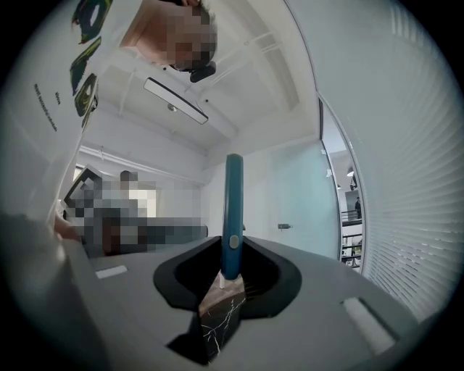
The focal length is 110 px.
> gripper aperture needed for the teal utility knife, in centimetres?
1.6
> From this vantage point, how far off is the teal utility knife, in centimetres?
8.8
